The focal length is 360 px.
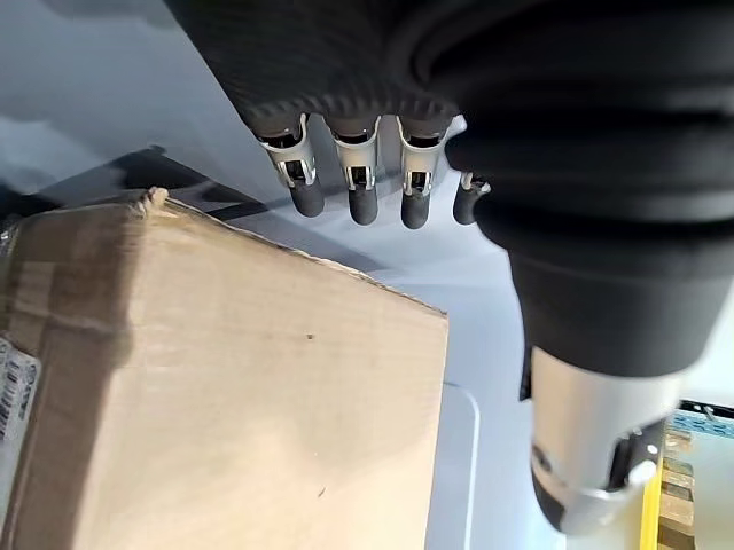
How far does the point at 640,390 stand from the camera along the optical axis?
0.193 ft

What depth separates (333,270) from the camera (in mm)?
171

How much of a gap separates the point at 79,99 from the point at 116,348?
8.2 centimetres

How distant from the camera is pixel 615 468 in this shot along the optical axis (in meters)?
0.068

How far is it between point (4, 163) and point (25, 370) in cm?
8.6

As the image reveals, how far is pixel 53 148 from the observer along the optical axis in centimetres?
13.6

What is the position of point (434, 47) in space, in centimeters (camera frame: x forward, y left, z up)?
(5.3, -0.9, 3.7)

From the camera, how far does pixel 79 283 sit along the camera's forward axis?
11.9 cm

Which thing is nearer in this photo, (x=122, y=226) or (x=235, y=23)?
(x=235, y=23)

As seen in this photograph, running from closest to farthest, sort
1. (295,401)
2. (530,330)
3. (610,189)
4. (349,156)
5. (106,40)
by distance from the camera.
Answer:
1. (610,189)
2. (530,330)
3. (106,40)
4. (349,156)
5. (295,401)

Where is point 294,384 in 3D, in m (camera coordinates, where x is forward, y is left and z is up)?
(0.158, 0.035, -0.038)

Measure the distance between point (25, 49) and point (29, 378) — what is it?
10.7 centimetres

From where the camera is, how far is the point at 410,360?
23.3cm

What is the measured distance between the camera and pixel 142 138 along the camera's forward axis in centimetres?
13.3

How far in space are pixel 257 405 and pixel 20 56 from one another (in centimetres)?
13.1

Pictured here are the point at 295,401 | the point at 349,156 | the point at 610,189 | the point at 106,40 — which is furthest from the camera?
the point at 295,401

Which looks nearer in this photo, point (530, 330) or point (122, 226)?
point (530, 330)

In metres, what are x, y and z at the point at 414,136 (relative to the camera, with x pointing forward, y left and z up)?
(0.128, -0.014, 0.057)

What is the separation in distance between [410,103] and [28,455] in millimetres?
162

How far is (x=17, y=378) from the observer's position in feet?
0.441

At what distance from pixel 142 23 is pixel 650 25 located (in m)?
0.113

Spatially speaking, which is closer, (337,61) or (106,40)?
(337,61)

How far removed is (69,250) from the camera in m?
0.126
